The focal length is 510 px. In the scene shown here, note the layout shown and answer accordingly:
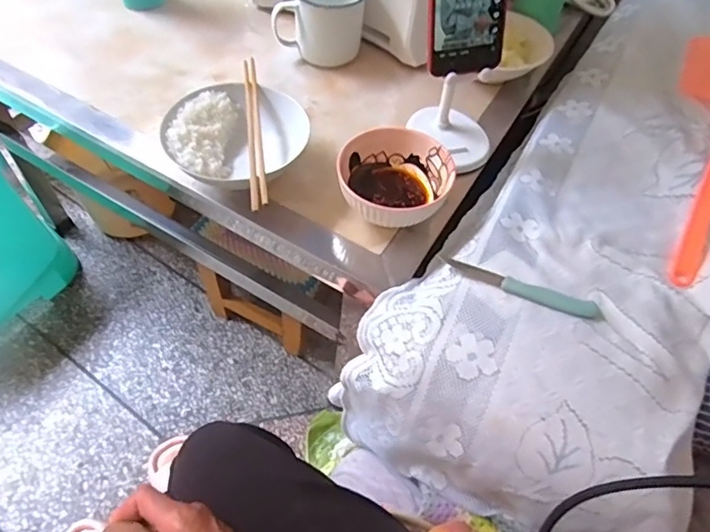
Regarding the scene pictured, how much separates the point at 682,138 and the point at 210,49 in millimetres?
612

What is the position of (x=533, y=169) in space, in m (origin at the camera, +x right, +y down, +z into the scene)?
(0.200, -0.109, 0.591)

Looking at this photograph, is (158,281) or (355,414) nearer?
(355,414)

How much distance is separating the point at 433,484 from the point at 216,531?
0.727ft

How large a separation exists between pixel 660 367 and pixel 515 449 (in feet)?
0.471

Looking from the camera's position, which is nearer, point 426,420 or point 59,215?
point 426,420

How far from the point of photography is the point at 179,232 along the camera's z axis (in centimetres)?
79.8

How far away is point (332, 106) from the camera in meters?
0.654

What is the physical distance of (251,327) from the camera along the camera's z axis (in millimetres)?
1041

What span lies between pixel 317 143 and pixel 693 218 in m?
0.416

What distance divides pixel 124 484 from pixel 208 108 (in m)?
0.662

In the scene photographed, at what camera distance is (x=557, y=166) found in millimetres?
608

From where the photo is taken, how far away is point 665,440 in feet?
1.344

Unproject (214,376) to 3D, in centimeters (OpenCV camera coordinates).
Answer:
(-27.3, 21.5, 97.7)

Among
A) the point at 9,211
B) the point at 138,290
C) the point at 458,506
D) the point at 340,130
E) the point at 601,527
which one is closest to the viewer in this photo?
the point at 601,527

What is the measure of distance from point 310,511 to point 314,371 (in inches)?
23.35

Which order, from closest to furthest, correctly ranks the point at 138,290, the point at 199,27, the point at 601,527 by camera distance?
the point at 601,527 → the point at 199,27 → the point at 138,290

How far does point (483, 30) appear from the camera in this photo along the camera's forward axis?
0.517 metres

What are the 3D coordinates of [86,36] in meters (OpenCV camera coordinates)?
(-0.384, -0.329, 0.708)

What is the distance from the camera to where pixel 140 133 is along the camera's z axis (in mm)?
599

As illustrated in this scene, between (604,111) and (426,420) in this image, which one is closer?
(426,420)

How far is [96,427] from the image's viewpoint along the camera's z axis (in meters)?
0.900

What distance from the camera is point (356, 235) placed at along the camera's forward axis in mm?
541
